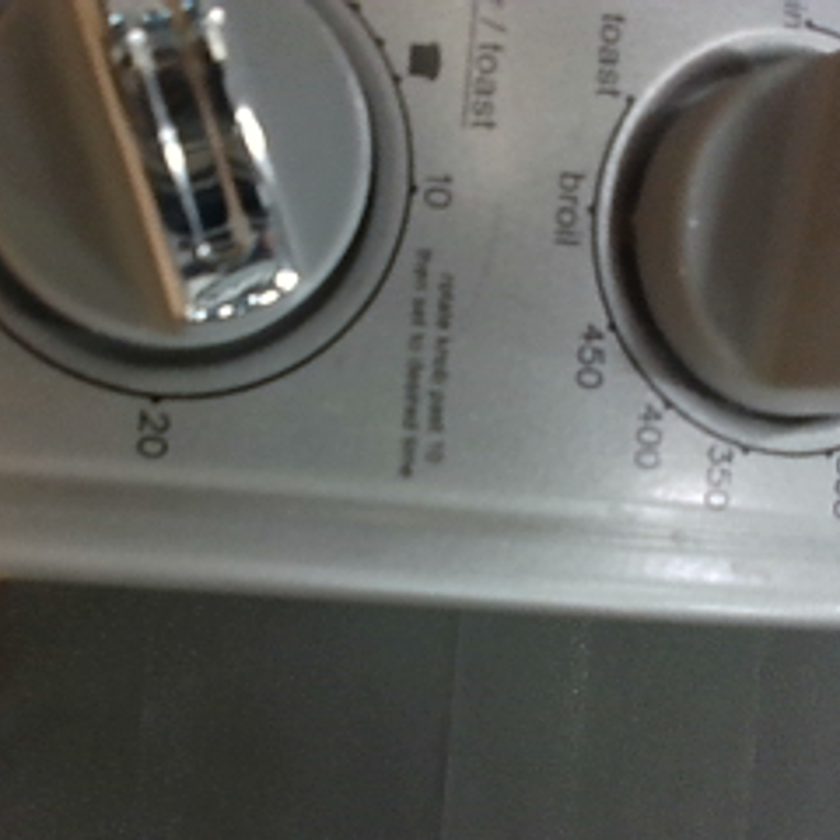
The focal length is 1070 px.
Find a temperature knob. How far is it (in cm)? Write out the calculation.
Pixel: (785, 229)
Edge pixels: (768, 68), (768, 414)
Size in pixels = 414 − 68 = 346 px
Physical size ≈ 3.3 cm
Depth = focal length × physical size ÷ size in pixels = 1070 × 3.3 ÷ 346 = 10.2 cm
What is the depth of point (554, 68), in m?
0.103
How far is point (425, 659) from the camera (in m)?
0.445
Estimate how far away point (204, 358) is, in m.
0.097
